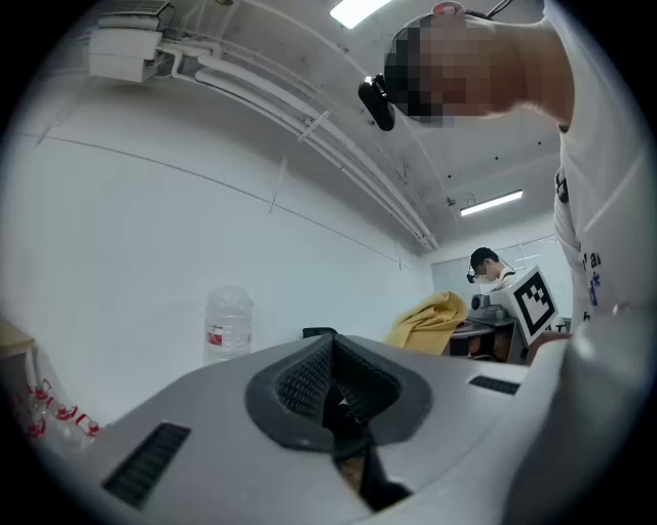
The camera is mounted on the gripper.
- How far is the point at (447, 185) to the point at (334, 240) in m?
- Approximately 3.04 metres.
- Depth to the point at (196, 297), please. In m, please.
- About 0.74 metres.
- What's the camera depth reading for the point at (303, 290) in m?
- Maybe 1.28 metres.
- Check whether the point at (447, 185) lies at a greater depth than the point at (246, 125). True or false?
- true
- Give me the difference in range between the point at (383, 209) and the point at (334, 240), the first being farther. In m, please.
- Just about 1.12 metres.
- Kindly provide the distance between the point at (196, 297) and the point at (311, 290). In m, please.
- That's roughly 0.87 metres.
